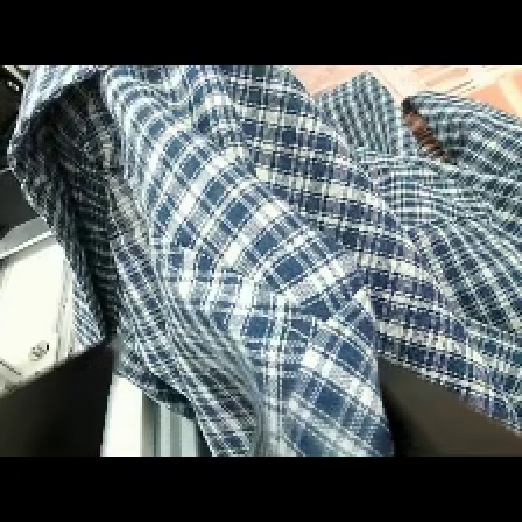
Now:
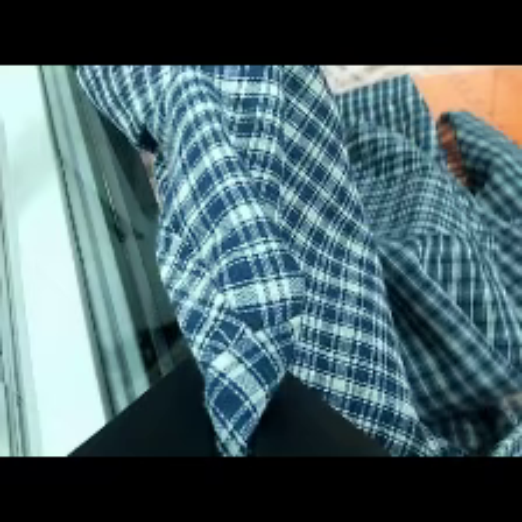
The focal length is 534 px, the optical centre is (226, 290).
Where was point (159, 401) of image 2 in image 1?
on the gripper
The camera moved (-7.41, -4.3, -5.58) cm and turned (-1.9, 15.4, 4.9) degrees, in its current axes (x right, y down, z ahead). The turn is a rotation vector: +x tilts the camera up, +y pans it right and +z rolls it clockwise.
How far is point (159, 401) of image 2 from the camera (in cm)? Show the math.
Same point in image 1: it moves with the camera, so can't triangulate
Estimated depth ≈ 10.8 cm
